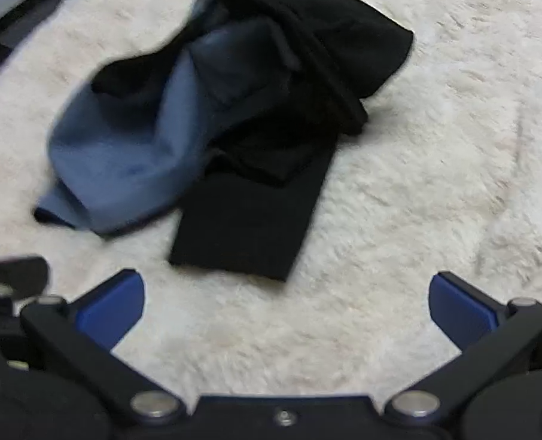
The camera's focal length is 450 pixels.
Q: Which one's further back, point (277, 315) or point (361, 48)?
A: Point (361, 48).
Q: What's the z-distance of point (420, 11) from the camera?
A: 447mm.
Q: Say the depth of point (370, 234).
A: 273mm.
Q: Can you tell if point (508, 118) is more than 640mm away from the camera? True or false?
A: False.
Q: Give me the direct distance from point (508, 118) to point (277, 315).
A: 255mm.
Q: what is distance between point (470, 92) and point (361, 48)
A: 136mm.
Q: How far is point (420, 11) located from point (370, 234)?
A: 319mm.
